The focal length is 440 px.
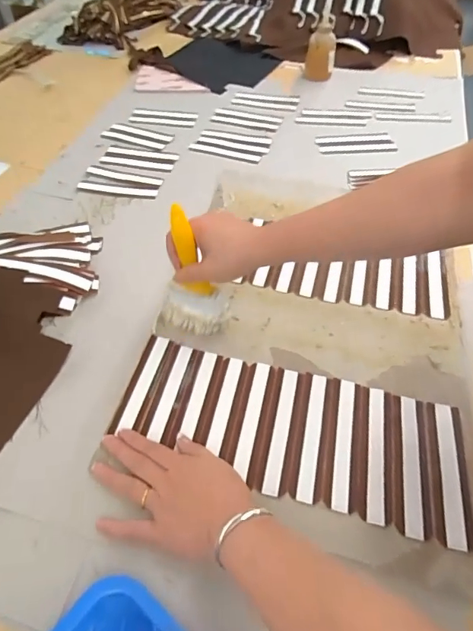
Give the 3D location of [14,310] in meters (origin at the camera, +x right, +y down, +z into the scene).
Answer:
(-0.284, -0.007, 0.539)

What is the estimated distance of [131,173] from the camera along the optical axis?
0.763 meters

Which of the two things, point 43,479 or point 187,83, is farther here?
point 187,83

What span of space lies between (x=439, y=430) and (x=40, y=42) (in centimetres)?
125.2

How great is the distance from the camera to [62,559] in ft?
1.283

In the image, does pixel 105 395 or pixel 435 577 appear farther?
pixel 105 395

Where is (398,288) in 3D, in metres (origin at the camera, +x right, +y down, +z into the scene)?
(0.206, -0.038, 0.595)

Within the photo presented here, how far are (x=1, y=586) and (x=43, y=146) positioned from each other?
3.038 ft

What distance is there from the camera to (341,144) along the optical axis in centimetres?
84.3

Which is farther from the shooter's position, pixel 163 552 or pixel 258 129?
pixel 258 129

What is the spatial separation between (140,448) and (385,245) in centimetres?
30.6

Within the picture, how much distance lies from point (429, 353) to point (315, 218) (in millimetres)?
240

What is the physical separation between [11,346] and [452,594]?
509 mm

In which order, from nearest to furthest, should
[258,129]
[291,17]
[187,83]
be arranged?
[258,129] → [187,83] → [291,17]

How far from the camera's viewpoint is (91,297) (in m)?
0.579

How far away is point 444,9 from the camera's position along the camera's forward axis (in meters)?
1.207

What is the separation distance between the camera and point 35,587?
37.7 centimetres

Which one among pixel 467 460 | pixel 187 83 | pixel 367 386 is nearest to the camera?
pixel 467 460

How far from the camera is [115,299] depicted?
22.86 inches

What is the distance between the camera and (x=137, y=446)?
453 millimetres

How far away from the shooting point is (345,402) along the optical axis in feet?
1.688

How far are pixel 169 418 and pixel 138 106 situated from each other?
0.722 metres

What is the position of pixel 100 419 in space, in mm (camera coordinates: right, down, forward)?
(-149, 112, 478)
